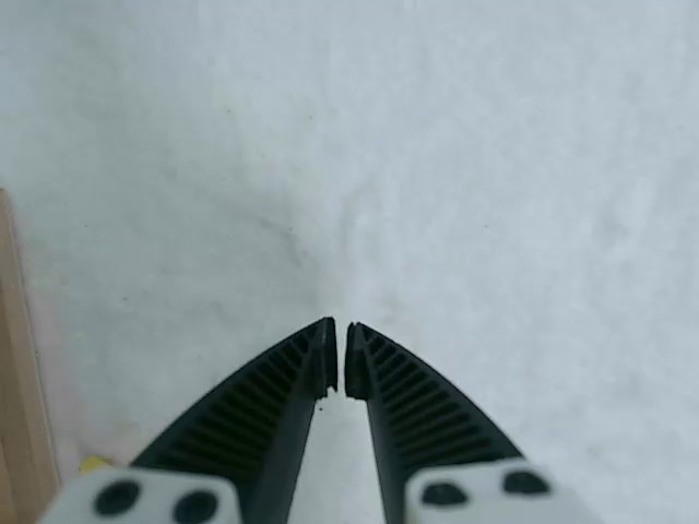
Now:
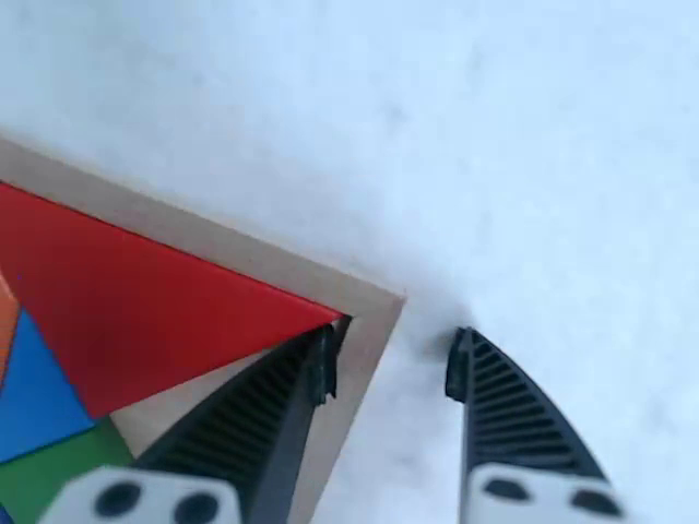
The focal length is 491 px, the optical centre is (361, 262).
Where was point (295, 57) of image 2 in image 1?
out of view
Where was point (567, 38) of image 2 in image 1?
out of view
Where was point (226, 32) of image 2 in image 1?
out of view
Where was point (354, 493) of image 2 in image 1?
hidden
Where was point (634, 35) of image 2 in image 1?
out of view
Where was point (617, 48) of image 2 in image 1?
out of view
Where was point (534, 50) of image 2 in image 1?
out of view
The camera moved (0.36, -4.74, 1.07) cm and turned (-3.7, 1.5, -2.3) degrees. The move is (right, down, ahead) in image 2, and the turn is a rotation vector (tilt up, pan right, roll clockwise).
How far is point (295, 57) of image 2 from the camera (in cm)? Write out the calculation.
Match in image 1: out of view, so can't triangulate
Depth by eye ≈ 12.3 cm
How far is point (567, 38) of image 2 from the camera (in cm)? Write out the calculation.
Match in image 1: out of view, so can't triangulate
Depth by eye ≈ 12.0 cm
